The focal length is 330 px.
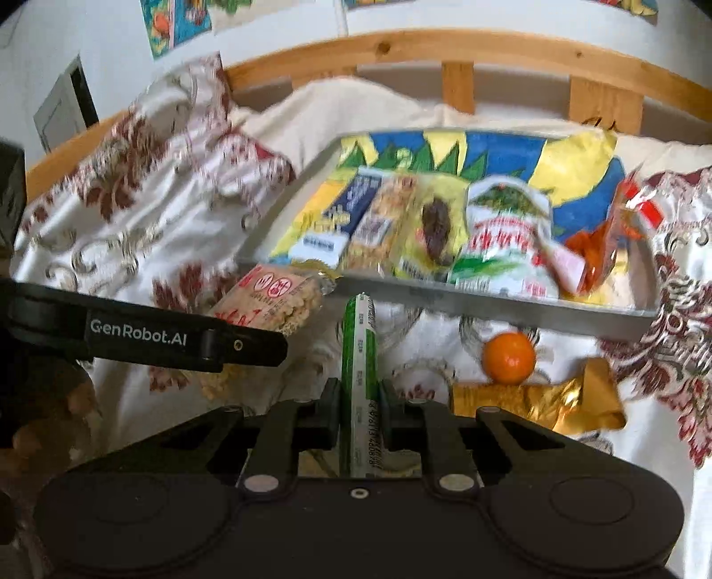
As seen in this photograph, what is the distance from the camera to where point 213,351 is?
103mm

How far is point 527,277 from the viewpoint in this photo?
8.65 inches

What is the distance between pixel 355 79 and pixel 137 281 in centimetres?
41.0

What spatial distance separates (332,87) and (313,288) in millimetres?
394

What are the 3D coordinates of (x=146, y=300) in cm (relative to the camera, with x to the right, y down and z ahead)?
(-20.5, -0.6, 27.2)

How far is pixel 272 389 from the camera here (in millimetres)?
225

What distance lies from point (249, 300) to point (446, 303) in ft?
0.436

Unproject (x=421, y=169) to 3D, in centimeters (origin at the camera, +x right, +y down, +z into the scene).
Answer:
(7.3, -16.6, 37.0)

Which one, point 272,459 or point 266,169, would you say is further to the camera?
point 266,169

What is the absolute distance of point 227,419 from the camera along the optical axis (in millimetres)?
81

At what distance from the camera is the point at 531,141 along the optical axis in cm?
32.2

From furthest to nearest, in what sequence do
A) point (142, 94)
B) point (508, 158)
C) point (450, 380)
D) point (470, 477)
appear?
point (142, 94) > point (508, 158) > point (450, 380) > point (470, 477)

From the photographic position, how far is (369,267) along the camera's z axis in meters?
0.254

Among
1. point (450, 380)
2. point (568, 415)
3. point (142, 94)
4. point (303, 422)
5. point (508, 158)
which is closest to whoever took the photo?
point (303, 422)

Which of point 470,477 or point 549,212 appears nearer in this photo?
point 470,477

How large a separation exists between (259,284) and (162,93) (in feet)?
1.373

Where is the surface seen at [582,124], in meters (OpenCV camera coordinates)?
(0.319, -0.263, 0.344)

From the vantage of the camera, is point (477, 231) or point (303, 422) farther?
point (477, 231)

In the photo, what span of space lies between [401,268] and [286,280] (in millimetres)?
99

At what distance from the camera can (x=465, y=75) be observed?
37.4cm

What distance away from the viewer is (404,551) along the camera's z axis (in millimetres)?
40

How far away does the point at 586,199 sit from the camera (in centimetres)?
27.0

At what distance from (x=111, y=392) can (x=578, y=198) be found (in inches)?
18.46
